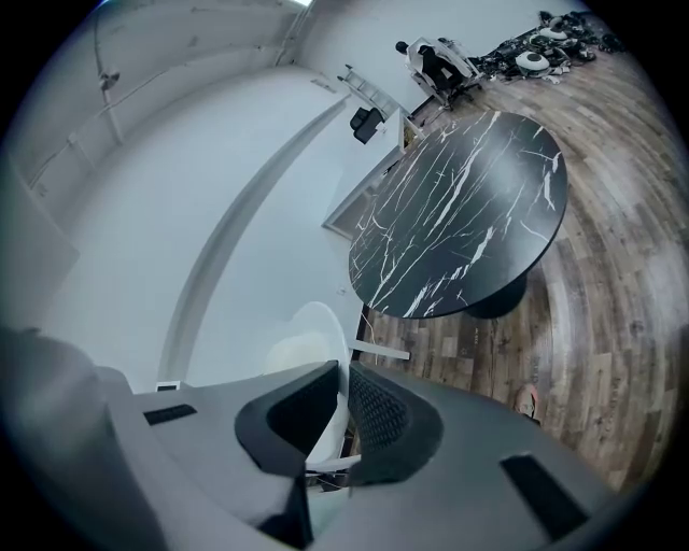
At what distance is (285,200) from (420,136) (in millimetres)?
1459

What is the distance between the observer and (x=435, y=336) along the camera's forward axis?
0.92 meters

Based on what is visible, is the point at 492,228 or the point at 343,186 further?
the point at 343,186

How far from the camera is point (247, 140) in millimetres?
1132

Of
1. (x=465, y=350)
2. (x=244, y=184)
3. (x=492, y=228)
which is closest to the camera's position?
(x=492, y=228)

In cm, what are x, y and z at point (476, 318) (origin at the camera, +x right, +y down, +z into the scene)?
(71.9, 22.1, 74.1)

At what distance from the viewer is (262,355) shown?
3.369 ft

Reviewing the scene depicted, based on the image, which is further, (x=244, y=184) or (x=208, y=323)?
(x=244, y=184)

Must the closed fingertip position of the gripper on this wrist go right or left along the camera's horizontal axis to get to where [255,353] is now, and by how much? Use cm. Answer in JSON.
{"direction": "left", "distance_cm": 63.2}

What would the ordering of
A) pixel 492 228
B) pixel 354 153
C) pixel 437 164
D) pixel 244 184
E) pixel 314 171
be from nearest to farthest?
pixel 492 228 < pixel 437 164 < pixel 244 184 < pixel 314 171 < pixel 354 153

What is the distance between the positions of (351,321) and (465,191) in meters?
1.33

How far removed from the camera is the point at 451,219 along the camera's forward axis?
0.33m

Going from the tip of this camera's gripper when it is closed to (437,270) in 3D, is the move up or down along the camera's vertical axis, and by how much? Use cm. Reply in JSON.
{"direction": "up", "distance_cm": 6.8}

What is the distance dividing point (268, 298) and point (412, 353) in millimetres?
1099

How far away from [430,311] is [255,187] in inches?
62.05

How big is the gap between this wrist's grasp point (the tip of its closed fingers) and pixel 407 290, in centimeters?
30.3

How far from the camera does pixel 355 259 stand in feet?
2.20

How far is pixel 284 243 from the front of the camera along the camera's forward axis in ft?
4.20

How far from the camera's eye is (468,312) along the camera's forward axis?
2.580 feet

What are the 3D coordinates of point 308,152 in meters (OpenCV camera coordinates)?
(-0.437, -1.469, 1.593)

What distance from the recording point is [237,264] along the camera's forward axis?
105.2cm

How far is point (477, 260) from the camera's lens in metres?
0.24

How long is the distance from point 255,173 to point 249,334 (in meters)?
1.29

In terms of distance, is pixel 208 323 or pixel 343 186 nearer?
pixel 208 323

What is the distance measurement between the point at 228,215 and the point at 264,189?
1.378ft

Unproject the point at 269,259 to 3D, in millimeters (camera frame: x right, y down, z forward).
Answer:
(-592, -140, 1191)

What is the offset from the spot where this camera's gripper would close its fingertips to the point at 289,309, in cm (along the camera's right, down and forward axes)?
(-43.1, 19.0, 109.6)
